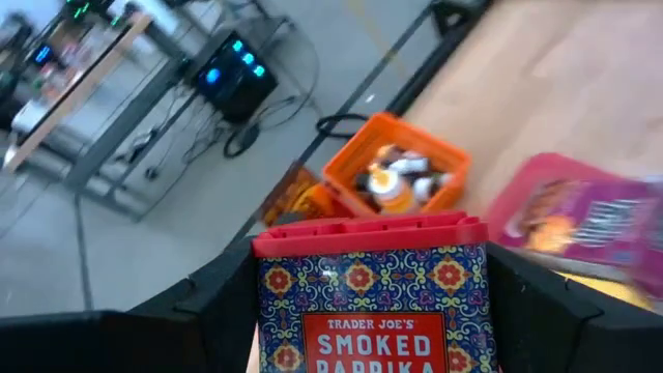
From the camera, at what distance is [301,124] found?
203.9cm

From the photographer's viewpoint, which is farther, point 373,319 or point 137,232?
point 137,232

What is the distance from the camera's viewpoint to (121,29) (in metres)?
1.948

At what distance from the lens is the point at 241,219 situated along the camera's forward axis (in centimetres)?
186.8

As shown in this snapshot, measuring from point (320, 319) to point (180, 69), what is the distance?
93.86 inches

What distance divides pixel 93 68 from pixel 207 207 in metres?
1.011

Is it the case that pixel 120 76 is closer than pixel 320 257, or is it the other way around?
pixel 320 257

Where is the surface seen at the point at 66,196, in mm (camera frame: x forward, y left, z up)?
(3345, 2696, -62)

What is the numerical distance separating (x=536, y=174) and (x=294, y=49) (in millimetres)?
2576

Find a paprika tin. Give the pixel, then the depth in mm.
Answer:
[370, 295], 84 mm

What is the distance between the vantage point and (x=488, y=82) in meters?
0.445

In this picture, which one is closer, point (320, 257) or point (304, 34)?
point (320, 257)

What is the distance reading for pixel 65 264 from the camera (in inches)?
104.08

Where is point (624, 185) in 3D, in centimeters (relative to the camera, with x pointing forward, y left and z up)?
(23.6, -20.6, 0.3)

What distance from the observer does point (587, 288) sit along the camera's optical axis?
0.227 ft

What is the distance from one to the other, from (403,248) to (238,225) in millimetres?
1864

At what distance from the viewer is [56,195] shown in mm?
3510

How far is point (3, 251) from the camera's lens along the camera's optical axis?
11.228ft
